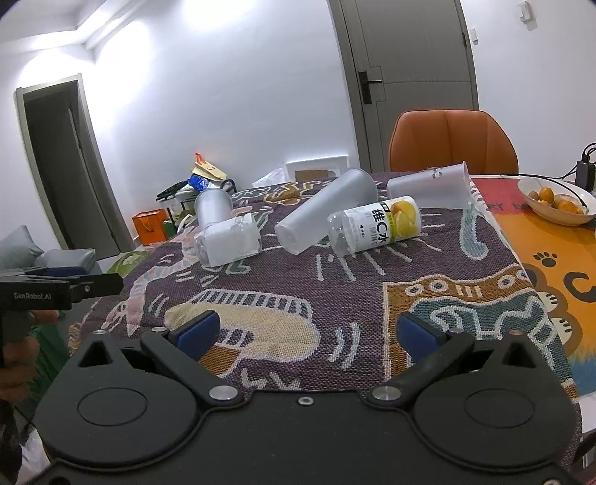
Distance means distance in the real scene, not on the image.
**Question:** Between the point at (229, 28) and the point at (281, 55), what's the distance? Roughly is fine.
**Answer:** 0.5 m

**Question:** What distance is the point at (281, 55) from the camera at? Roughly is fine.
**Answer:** 1.5 m

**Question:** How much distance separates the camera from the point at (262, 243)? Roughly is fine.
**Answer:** 0.5 m

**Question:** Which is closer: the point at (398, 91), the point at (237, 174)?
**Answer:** the point at (398, 91)

